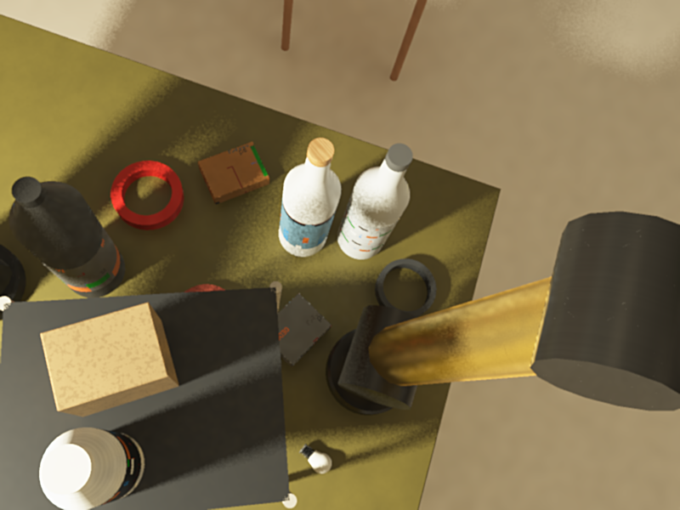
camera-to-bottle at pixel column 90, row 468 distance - 40.6 cm
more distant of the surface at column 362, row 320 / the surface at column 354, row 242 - the surface at column 354, row 242
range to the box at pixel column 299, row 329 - 96.4 cm
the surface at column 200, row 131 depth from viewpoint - 106.8 cm
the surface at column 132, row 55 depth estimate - 210.1 cm
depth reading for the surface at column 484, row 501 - 182.5 cm
